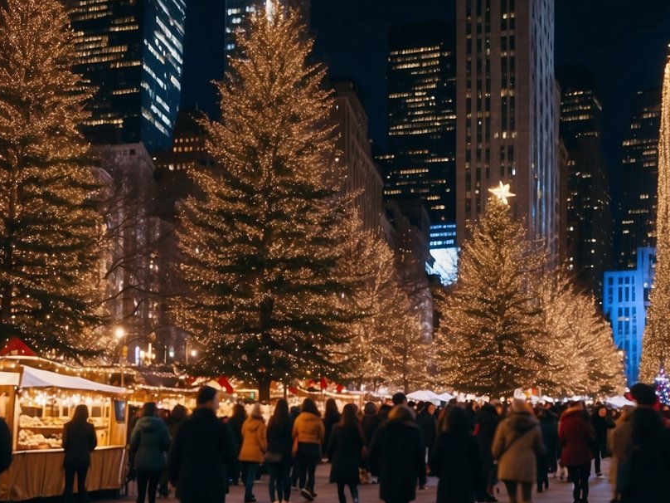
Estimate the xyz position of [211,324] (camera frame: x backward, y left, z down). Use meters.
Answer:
(-30.39, 3.81, 2.24)

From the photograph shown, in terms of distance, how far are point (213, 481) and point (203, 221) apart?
70.8 ft

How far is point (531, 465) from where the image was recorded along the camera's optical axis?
1195cm

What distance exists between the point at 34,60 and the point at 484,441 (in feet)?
57.7

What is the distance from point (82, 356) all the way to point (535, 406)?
54.2 ft

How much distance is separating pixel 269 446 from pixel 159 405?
1754cm

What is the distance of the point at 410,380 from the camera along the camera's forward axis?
65442mm

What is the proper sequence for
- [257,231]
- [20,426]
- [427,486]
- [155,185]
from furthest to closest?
[155,185] → [257,231] → [427,486] → [20,426]

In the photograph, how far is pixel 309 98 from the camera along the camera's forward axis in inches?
1264

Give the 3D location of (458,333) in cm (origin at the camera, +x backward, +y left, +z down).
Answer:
(-4689, -601, 398)

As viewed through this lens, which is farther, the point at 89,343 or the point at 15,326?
the point at 89,343

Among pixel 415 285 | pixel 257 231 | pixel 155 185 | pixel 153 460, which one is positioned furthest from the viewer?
pixel 415 285

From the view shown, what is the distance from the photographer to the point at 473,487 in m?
10.9

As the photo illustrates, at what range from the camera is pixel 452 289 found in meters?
63.6

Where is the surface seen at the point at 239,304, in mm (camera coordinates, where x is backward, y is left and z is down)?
(-30050, 2920, 1611)

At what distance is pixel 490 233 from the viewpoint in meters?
47.3

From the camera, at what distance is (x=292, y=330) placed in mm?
30240

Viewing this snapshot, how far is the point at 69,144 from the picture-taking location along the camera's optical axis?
1104 inches

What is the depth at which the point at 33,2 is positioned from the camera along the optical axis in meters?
28.4

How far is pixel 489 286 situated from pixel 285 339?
1803 centimetres

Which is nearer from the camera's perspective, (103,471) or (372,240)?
(103,471)

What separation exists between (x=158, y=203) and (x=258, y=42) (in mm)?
13197

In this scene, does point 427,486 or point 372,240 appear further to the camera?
point 372,240
